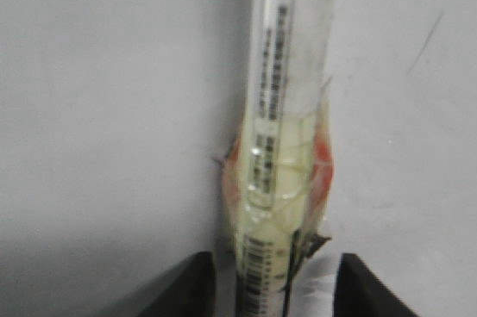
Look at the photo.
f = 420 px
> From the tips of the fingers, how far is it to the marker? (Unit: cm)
4.1 cm
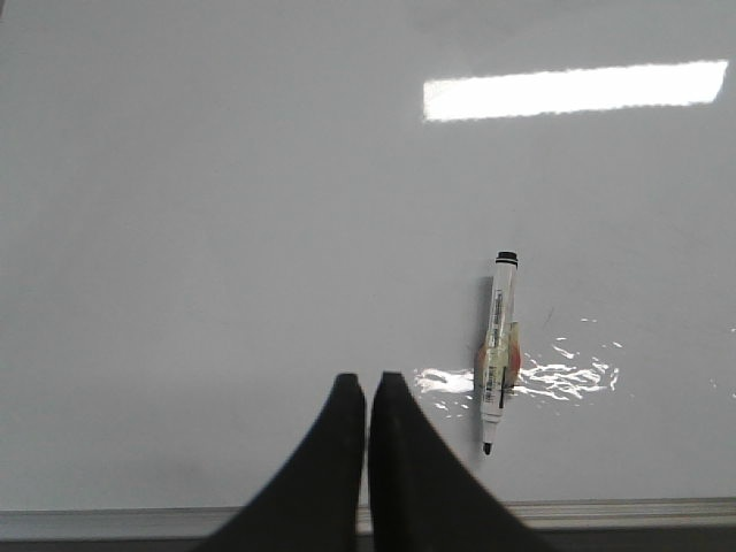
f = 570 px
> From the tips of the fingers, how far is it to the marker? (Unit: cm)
28.4 cm
